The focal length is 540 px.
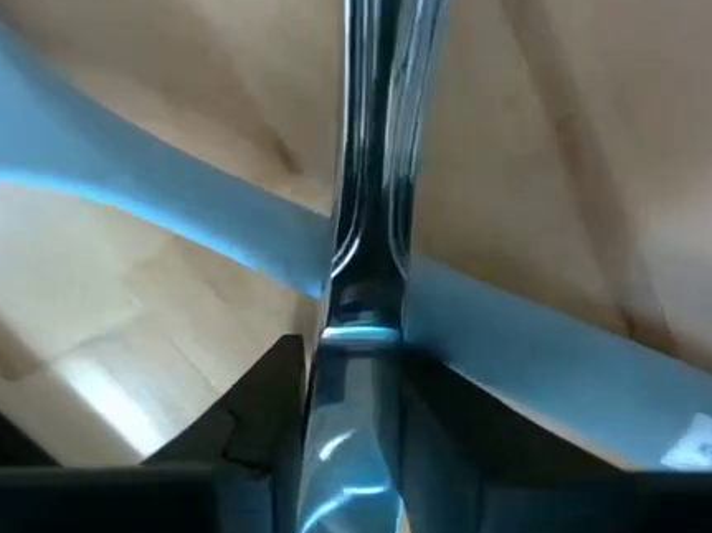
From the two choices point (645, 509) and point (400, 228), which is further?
point (400, 228)

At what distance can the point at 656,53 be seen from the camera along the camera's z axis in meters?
0.082

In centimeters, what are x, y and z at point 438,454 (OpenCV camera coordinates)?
(1.1, 2.6, 7.4)

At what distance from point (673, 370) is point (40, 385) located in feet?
0.428

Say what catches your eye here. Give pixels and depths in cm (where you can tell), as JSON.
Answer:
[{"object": "slim shiny metal utensil handle", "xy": [372, 160], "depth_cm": 8.1}, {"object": "pale grey-blue utensil", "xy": [10, 146]}]

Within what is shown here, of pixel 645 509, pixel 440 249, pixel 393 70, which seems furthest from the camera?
pixel 440 249

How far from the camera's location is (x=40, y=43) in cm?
7.8

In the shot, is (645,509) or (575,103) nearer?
(645,509)

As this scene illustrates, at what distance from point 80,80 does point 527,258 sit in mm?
82

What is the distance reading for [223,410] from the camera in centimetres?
7.1

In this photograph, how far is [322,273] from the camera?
85 millimetres

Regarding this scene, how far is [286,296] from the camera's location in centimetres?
10.2

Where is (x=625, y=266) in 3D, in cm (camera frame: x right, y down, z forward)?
(4.7, 0.0, 10.0)

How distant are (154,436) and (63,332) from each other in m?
0.034

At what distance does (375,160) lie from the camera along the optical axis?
0.081m

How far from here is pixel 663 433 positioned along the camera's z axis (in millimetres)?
103

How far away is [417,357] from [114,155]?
2.29 inches

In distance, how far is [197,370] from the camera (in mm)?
112
